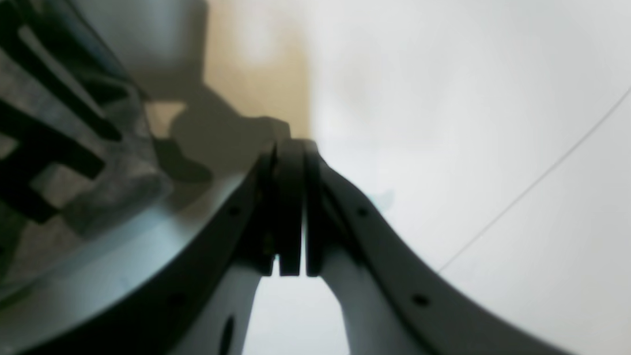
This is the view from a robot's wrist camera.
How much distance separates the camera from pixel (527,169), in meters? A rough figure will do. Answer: Roughly 0.16 meters.
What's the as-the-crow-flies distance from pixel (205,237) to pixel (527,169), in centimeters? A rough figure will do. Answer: Approximately 16 centimeters.
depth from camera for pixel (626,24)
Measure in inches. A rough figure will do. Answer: Looks like 6 inches.
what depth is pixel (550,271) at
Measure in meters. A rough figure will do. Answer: Somewhere near 0.21 meters.
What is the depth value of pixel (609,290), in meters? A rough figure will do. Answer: The camera is 0.24 meters from pixel (609,290).
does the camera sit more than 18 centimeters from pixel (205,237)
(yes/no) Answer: No
